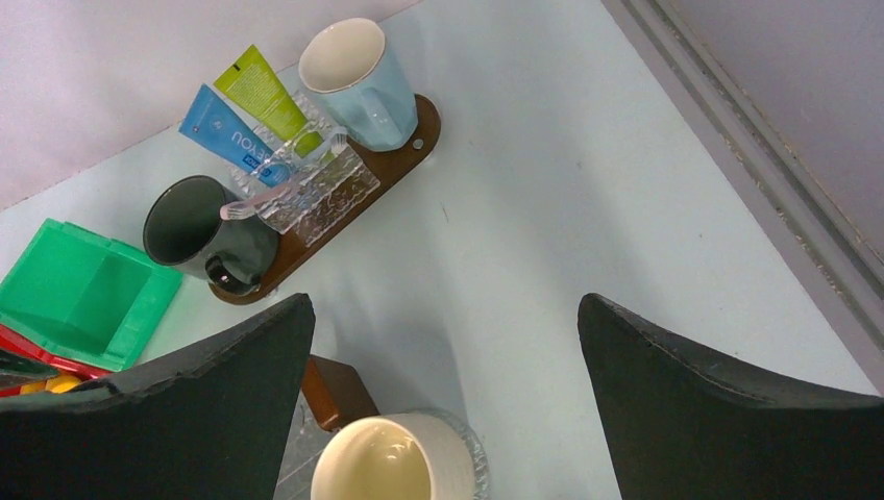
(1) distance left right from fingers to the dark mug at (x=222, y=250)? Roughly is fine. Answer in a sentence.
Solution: The off-center distance of the dark mug at (x=222, y=250) from the gripper centerline is 0.20 m left.
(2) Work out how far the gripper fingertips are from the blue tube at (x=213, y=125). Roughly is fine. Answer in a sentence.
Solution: The straight-line distance between the gripper tips and the blue tube at (x=213, y=125) is 0.31 m.
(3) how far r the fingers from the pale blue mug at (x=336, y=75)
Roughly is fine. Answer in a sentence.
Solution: Measured from the fingertips, the pale blue mug at (x=336, y=75) is 0.33 m away.
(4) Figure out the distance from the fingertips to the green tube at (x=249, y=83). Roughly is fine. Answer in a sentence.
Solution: The Euclidean distance from the gripper fingertips to the green tube at (x=249, y=83) is 0.31 m.
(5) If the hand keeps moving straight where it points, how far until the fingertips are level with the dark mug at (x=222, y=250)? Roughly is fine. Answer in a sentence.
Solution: The forward distance from the fingertips along the approach axis to the dark mug at (x=222, y=250) is 0.17 m.
